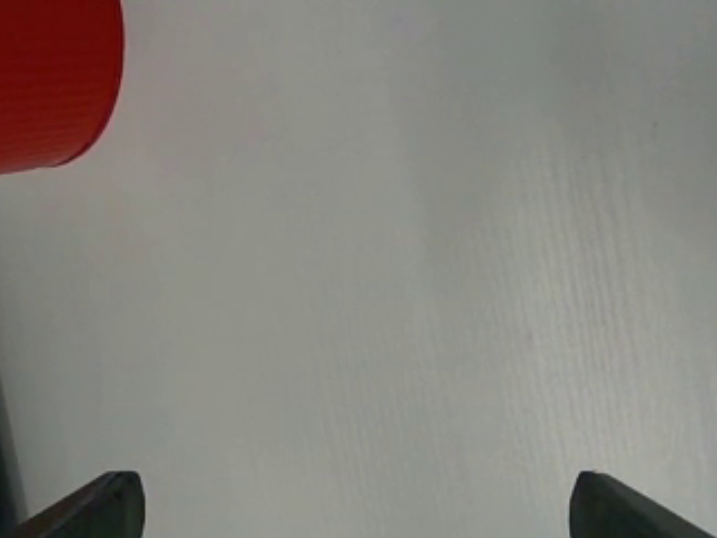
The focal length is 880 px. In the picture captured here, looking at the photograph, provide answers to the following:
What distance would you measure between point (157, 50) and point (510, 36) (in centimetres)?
12.8

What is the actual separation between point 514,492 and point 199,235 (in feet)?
0.466

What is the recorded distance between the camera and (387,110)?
0.267 m

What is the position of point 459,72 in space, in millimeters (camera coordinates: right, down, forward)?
(28, -54, 253)

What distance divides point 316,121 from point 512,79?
0.066 m

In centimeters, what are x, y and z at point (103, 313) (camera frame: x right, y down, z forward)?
(-10.3, 1.8, 35.5)

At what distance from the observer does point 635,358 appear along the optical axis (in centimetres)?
24.3

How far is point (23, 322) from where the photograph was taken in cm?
38.4

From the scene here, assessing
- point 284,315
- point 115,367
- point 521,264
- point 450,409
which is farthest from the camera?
point 115,367

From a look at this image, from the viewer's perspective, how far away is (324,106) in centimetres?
27.8

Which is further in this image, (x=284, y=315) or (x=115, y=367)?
(x=115, y=367)

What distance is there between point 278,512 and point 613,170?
7.12 inches

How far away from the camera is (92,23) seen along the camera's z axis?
11.95 inches

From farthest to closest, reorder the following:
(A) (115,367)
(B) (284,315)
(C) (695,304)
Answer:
(A) (115,367), (B) (284,315), (C) (695,304)

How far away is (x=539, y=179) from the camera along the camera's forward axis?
0.809 ft

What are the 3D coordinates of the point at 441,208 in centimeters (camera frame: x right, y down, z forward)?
(2.5, -1.7, 26.5)

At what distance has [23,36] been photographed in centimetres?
28.2

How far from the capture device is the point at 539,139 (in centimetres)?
24.4

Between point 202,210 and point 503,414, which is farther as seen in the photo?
point 202,210

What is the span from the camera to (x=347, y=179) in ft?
0.918

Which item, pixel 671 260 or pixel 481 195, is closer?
pixel 671 260

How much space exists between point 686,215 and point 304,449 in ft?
0.516
